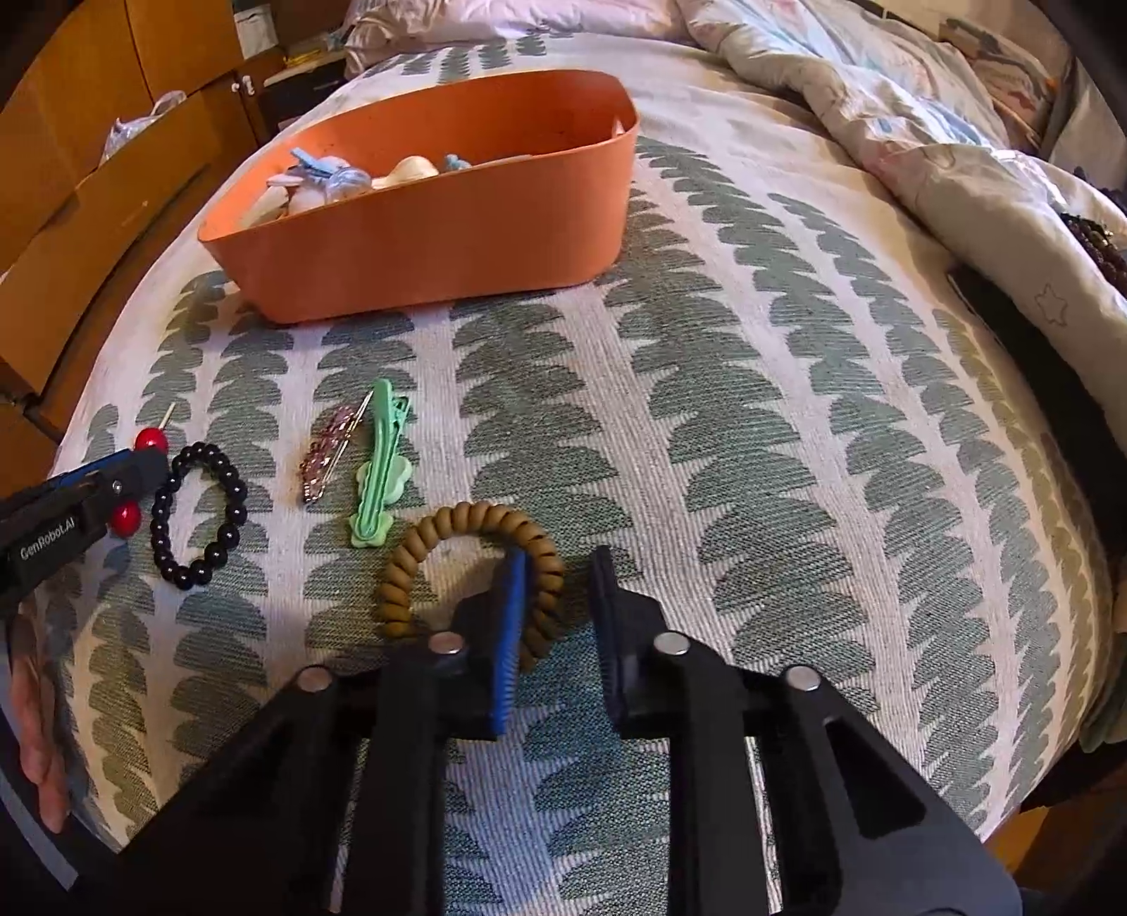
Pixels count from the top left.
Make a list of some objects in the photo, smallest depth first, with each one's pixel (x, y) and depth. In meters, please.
1. brown spiral hair tie: [543, 625]; 0.114 m
2. orange plastic bin: [546, 206]; 0.130 m
3. green hair clip: [382, 480]; 0.136 m
4. pink beaded hair pin: [317, 468]; 0.139 m

